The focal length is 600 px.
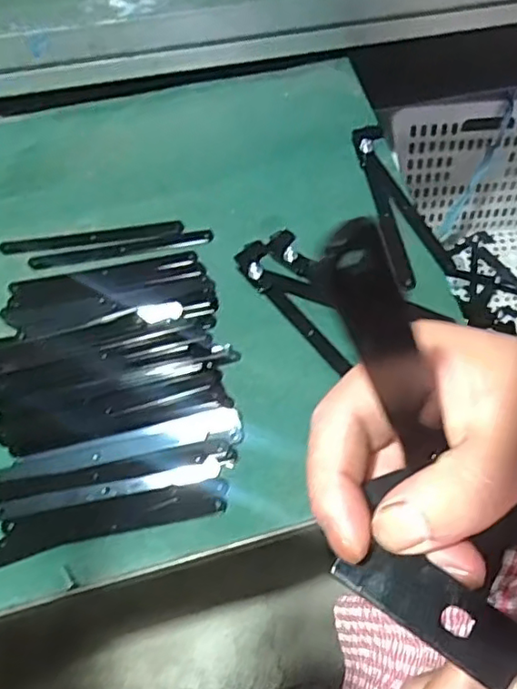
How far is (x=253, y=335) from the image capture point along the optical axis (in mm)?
646

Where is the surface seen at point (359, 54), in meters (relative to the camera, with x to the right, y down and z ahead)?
(0.136, -0.364, 0.791)

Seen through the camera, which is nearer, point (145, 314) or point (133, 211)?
point (145, 314)

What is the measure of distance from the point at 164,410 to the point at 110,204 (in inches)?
10.88

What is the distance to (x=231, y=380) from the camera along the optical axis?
2.050 ft

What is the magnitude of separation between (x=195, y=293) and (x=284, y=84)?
0.310m

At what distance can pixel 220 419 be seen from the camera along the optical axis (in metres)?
0.599

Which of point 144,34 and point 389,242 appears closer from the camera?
point 389,242

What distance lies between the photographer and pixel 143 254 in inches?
28.13

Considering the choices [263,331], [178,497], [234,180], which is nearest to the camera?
[178,497]

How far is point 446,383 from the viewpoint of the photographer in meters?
0.181

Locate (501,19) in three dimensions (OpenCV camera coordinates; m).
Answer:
(0.307, -0.403, 0.747)

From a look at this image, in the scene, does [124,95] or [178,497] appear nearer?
[178,497]

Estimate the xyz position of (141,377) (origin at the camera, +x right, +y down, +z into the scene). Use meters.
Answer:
(-0.108, 0.036, 0.627)

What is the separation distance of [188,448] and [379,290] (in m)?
0.255

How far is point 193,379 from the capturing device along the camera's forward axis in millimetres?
618

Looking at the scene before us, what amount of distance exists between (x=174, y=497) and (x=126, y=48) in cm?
52.0

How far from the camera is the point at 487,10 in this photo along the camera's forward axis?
732 mm

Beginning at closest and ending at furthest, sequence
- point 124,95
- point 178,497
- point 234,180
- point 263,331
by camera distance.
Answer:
point 178,497, point 263,331, point 234,180, point 124,95

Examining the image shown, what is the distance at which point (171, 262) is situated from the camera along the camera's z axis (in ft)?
2.297

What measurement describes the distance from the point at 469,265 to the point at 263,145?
0.710 m

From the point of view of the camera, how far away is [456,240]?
1327mm

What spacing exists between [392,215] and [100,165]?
35.2cm
